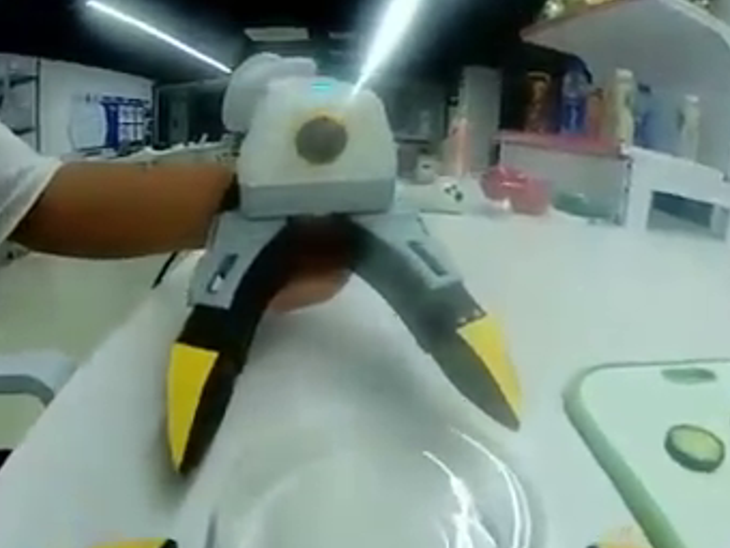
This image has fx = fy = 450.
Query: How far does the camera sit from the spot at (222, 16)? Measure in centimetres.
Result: It's 481.2 centimeters away.
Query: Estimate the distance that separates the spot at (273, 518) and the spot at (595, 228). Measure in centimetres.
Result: My estimate is 75.0 centimeters.
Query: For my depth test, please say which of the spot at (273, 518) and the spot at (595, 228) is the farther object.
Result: The spot at (595, 228) lies farther out.
